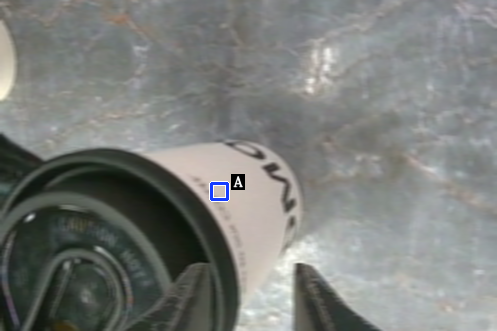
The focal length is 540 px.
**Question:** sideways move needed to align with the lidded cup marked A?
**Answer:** left: 0.4 inches

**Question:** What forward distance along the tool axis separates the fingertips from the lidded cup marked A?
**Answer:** 1.5 inches

